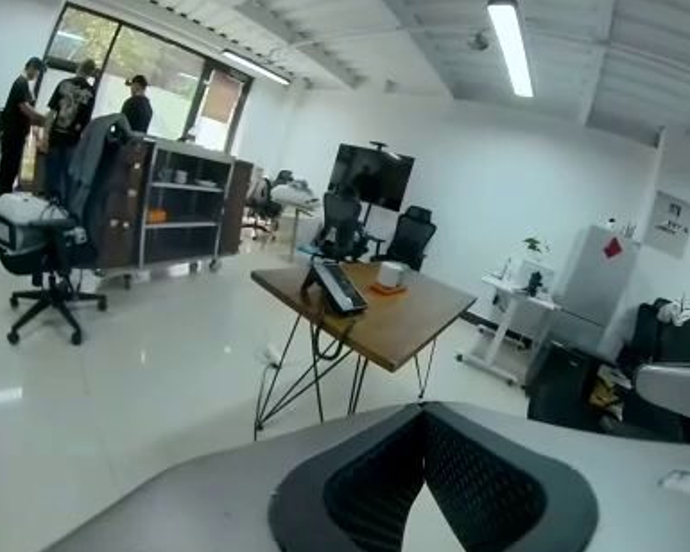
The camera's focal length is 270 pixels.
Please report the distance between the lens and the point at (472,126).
I'd say 2.61m.
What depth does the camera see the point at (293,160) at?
Around 4.48m.
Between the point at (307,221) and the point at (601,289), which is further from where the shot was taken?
The point at (307,221) is the farther one.
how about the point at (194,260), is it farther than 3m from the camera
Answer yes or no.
no
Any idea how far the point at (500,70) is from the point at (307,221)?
About 3.06m apart.
